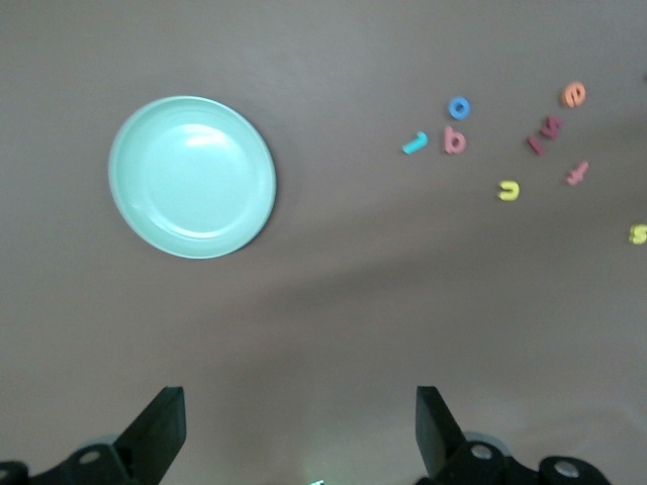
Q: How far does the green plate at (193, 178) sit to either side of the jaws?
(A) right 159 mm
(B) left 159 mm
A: (B) left 159 mm
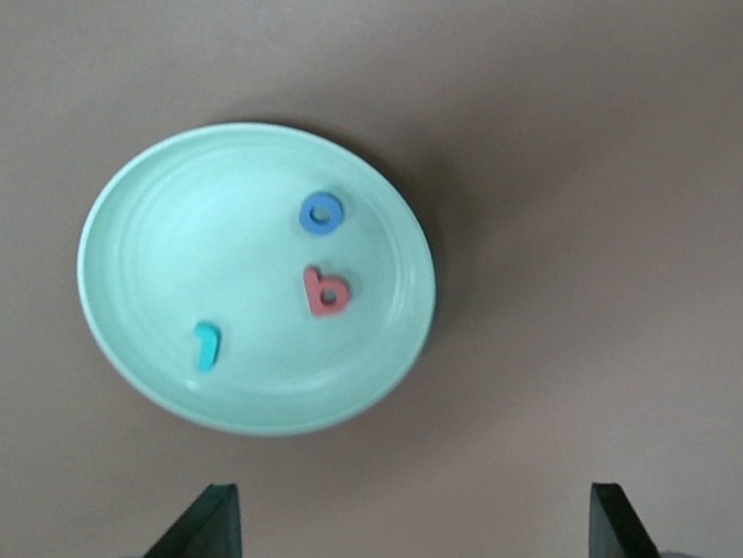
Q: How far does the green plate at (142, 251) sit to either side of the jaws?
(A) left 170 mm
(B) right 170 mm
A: (A) left 170 mm
